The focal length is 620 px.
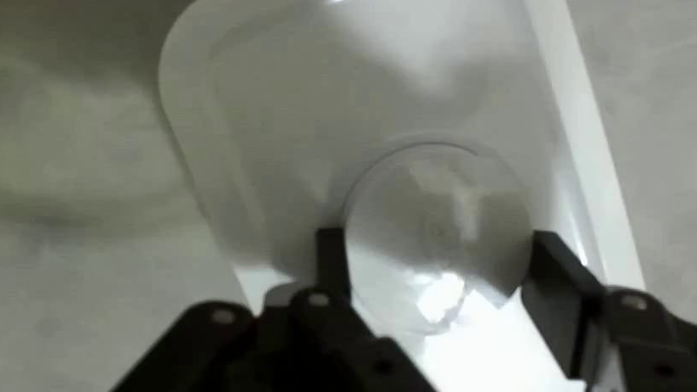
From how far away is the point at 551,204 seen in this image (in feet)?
0.577

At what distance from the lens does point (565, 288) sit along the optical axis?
0.468ft

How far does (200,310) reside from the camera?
116 millimetres

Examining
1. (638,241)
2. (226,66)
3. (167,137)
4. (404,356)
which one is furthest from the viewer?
(638,241)

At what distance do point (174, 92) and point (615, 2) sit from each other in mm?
192

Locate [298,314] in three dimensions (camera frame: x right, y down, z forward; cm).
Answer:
(-1.0, 2.3, 12.0)

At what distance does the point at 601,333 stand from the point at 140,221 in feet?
0.638

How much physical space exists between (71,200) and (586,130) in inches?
7.74

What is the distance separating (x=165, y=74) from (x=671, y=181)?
0.237 m

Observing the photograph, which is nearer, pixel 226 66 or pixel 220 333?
pixel 220 333

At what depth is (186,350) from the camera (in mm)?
106

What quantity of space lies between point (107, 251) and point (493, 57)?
0.182 metres

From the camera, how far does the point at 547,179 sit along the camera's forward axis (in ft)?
0.570

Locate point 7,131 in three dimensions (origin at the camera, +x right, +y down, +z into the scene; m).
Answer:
(-0.133, -0.025, 0.239)

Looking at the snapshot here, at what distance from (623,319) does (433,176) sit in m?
0.059

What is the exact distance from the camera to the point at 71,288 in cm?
26.5

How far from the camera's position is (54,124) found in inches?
9.47

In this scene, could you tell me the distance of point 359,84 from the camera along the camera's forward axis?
0.528 ft

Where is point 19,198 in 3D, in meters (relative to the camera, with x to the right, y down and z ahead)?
(-0.133, 0.001, 0.249)

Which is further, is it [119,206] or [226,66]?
[119,206]

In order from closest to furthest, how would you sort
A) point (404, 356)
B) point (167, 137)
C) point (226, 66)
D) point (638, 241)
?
point (404, 356), point (226, 66), point (167, 137), point (638, 241)

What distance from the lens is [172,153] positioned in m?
0.251

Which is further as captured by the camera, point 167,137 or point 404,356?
point 167,137
